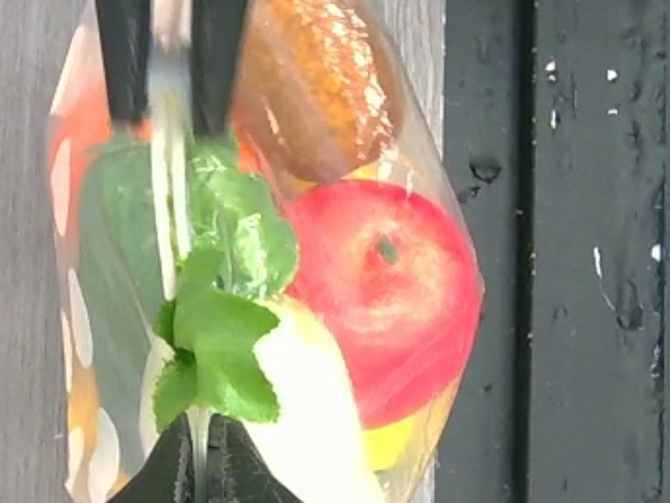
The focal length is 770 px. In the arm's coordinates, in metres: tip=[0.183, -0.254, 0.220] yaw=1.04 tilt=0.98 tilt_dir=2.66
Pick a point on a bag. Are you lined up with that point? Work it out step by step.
Bag: at (347, 301)
Going straight down, the gripper lands at: (244, 418)
Gap right in the image ≈ 0.032 m
Gap up in the image ≈ 0.032 m
Image right, in the arm's axes = (cos(yaw), sin(yaw)) = (cos(1.04), sin(1.04)) = (0.506, 0.862)
Image up, in the arm's axes = (-sin(yaw), cos(yaw)) = (-0.862, 0.506)
Move = gap right * image right + gap up * image up = 0.032 * (0.506, 0.862) + 0.032 * (-0.862, 0.506) = (-0.011, 0.044) m
Target = tip + move = (0.183, -0.254) + (-0.011, 0.044) = (0.172, -0.210) m
Distance to move = sqrt((-0.011)^2 + 0.044^2) = 0.045 m
Lined up (within 0.02 m)? 0.045 >= 0.02, so no
